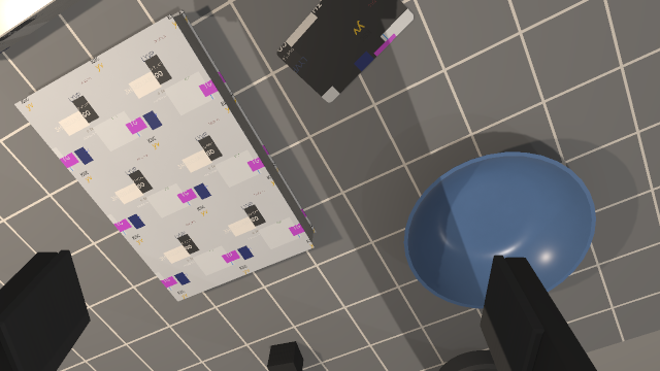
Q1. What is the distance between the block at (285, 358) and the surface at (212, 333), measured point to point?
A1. 0.078 m

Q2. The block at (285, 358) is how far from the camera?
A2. 0.444 m

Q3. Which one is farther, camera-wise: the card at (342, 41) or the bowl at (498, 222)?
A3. the bowl

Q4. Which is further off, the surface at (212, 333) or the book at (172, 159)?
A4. the surface at (212, 333)

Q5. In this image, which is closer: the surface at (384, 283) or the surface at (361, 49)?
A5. the surface at (361, 49)

